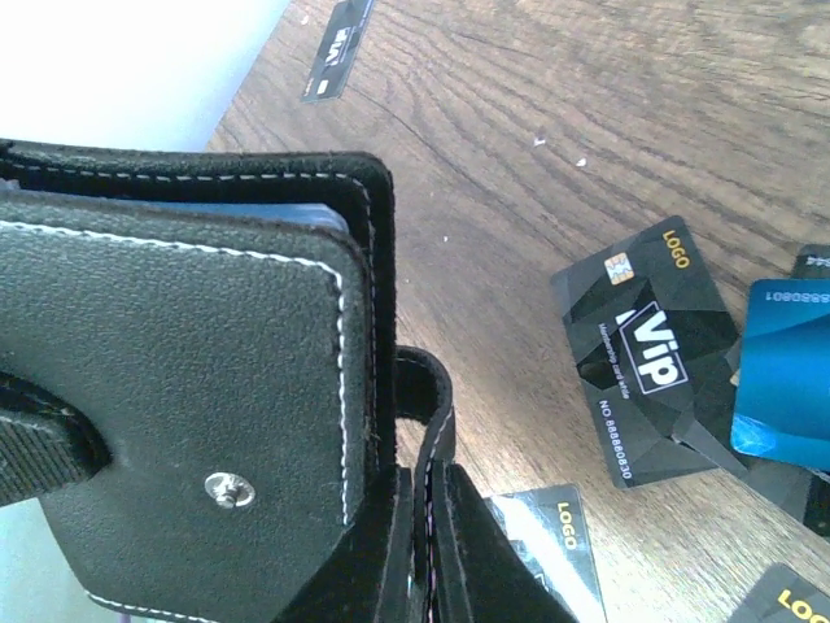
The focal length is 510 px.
Input: Moving sideways, through which edge could the black folding card holder near (209, 379) leave the frame only after the longer trip: right or left?
Output: Right.
Input: Going from the top of the image toward the bottom, which do you get to later: the thin dark card near (650, 327) or the black Vip card near (542, 519)?
Output: The black Vip card.
